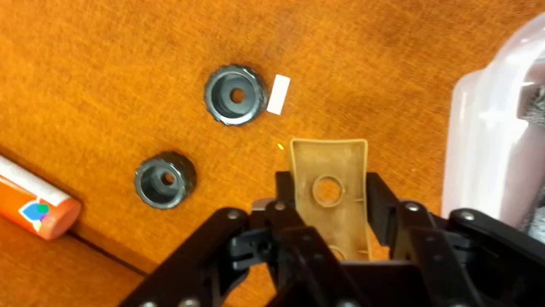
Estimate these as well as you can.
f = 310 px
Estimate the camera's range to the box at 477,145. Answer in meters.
Looks like 0.190 meters.
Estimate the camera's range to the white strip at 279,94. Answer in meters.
Looks like 0.327 meters.
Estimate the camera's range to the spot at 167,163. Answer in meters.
Looks like 0.335 meters.
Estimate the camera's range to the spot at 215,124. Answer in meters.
Looks like 0.345 meters.
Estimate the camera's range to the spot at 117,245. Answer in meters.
Looks like 0.390 meters.
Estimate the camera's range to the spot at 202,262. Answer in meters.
Looks like 0.093 meters.
